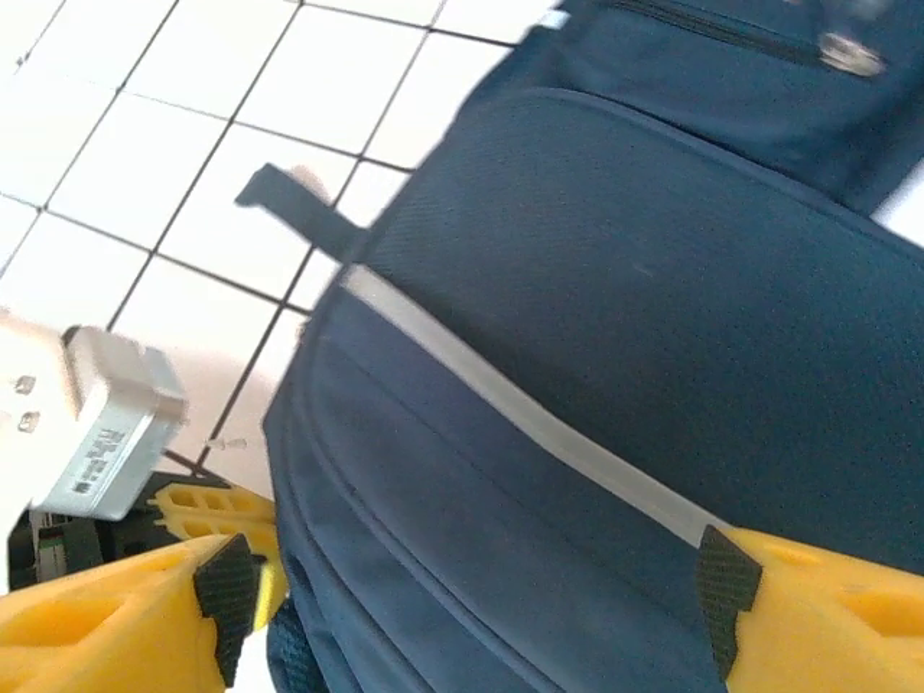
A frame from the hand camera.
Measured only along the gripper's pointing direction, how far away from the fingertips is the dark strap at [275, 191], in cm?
28.4 cm

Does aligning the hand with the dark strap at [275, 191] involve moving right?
No

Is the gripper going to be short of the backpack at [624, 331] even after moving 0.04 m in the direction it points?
Yes

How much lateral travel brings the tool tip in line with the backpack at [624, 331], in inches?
1.9 in right

